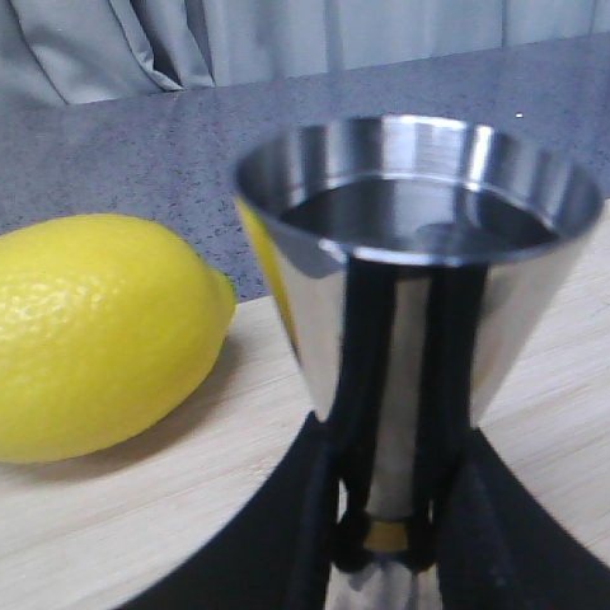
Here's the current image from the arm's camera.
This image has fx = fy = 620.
### Which way should the yellow lemon be pushed to move it toward the nearest side edge of the photo, right or left?
left

### If the rule is 'grab the jigger unless it is farther from the camera than the yellow lemon', should the jigger be grabbed?
yes

### If a wiper moved leftward across the whole photo, which would it pass later, the jigger or the yellow lemon?
the yellow lemon

### To get the yellow lemon sharp after focusing on the jigger, would the focus have to move closer in?
no

